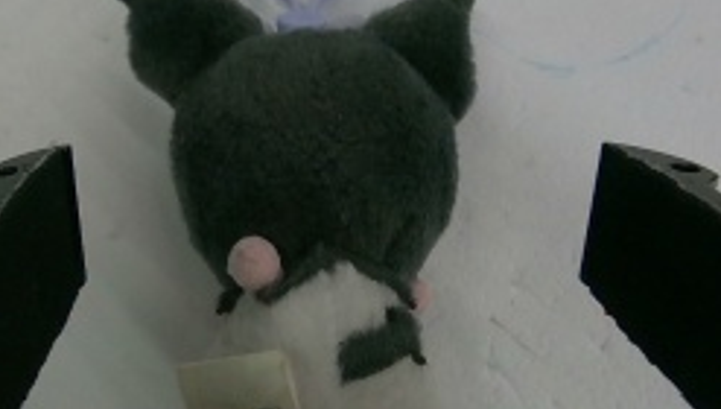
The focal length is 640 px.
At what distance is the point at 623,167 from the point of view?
9.9cm

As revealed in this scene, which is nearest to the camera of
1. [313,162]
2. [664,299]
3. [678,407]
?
[664,299]

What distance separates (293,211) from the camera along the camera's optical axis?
11.4 centimetres

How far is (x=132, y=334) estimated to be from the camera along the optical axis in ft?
0.514

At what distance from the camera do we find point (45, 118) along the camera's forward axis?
0.552ft

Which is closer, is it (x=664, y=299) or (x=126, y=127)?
(x=664, y=299)

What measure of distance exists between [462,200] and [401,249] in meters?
0.054

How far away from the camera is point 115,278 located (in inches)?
6.28

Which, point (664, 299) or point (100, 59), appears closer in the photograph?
point (664, 299)

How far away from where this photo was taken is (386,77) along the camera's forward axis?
0.125 metres

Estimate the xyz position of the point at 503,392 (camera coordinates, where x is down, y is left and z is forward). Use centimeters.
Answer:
(4.5, -3.3, 16.2)

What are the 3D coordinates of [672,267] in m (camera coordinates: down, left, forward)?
(0.008, -0.040, 0.091)

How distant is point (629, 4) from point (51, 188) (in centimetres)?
17.0

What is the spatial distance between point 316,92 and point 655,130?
107 millimetres

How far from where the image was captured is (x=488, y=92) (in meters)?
0.181

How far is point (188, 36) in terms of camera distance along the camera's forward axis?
13.5 centimetres

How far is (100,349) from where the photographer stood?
15.5 centimetres

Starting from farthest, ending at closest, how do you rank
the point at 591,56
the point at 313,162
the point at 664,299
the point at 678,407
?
1. the point at 591,56
2. the point at 678,407
3. the point at 313,162
4. the point at 664,299

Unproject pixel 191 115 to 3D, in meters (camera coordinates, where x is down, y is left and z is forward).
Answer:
(-0.018, 0.034, 0.124)

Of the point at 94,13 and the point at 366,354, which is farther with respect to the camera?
the point at 94,13

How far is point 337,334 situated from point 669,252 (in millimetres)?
50

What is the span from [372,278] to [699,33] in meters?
0.134

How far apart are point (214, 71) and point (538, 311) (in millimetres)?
99
